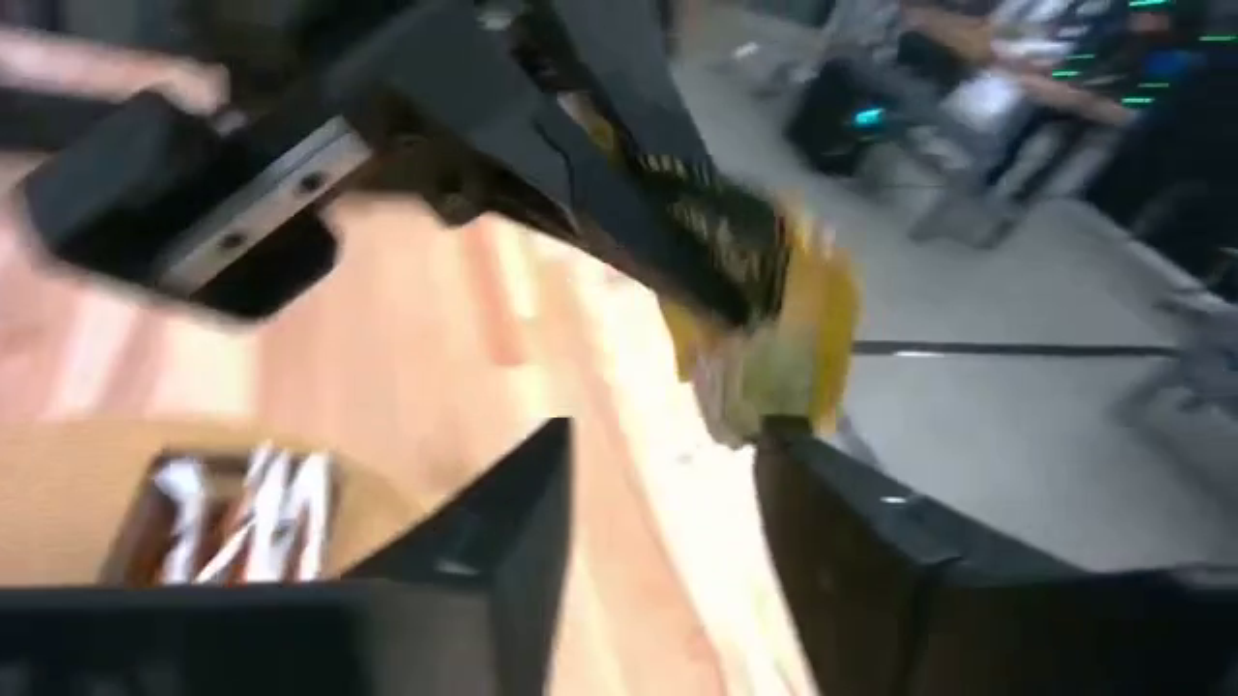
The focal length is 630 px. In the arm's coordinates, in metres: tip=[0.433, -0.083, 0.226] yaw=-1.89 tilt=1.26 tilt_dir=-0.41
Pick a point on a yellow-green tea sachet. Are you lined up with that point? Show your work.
Yellow-green tea sachet: pixel (774, 318)
Where the gripper would land, going straight down: below the picture
Gap right in the picture ≈ 0.010 m
Gap up in the picture ≈ 0.012 m
Picture right, in the arm's axes = (cos(yaw), sin(yaw)) = (cos(-1.89), sin(-1.89)) = (-0.314, -0.949)
Picture up, in the arm's axes = (-sin(yaw), cos(yaw)) = (0.949, -0.314)
Move = gap right · picture right + gap up · picture up = 0.010 · (-0.314, -0.949) + 0.012 · (0.949, -0.314) = (0.008, -0.013) m
Goal = tip + move = (0.433, -0.083) + (0.008, -0.013) = (0.441, -0.096) m
Length of the move = √(0.008² + (-0.013)²) = 0.015 m
Lined up (within 0.02 m)? 0.015 < 0.02, so yes
